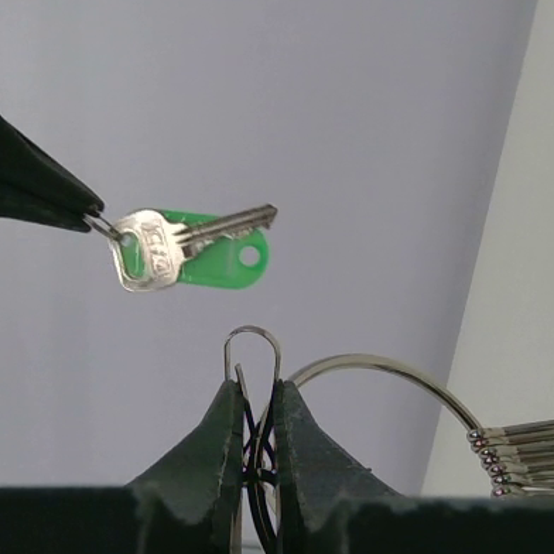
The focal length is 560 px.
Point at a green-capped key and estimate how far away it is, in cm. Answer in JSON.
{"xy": [167, 248], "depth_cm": 15.7}
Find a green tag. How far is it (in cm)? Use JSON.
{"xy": [229, 264], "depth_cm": 16.0}
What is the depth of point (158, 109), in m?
0.68
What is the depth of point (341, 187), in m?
0.69
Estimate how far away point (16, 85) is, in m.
0.69
